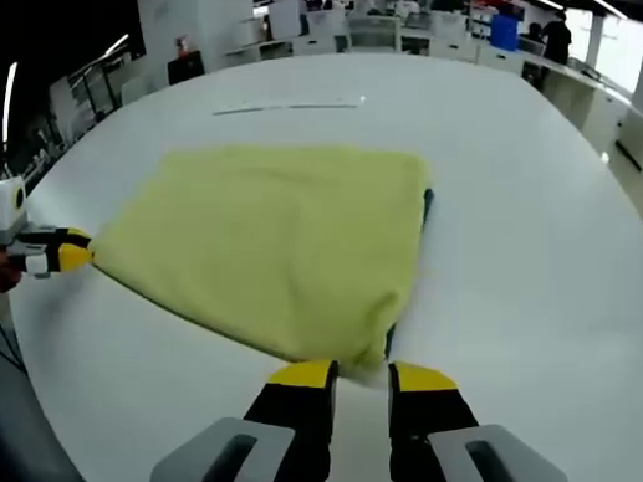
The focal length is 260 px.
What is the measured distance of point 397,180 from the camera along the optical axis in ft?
0.74

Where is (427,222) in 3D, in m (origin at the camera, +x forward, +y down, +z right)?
(0.200, -0.015, 0.085)

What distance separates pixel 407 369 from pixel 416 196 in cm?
14.9

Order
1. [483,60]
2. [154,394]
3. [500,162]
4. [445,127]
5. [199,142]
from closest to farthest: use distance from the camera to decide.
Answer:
[154,394] → [500,162] → [445,127] → [199,142] → [483,60]

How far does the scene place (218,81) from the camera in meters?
0.75

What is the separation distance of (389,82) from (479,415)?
0.57 m

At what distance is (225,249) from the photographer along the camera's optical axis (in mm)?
210

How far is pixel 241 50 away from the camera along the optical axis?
2147 mm

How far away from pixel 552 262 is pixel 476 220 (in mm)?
78

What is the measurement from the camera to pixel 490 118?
0.33 m

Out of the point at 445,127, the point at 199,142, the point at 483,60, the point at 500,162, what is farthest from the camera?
the point at 483,60

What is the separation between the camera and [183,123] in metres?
0.48

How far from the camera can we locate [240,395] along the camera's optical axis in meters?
0.13

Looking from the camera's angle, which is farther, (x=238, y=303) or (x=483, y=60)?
(x=483, y=60)

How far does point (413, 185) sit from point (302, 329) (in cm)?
15.0

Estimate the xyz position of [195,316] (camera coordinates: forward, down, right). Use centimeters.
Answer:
(17.3, 5.4, -9.3)

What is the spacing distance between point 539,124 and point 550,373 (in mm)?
433

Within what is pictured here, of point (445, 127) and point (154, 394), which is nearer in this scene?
point (154, 394)

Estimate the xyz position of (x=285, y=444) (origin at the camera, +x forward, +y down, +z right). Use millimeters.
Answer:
(55, 54, -12)

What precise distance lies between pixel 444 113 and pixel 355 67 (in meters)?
0.38

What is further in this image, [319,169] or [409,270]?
[319,169]

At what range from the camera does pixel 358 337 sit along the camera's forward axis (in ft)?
0.45

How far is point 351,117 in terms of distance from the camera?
35.2 cm
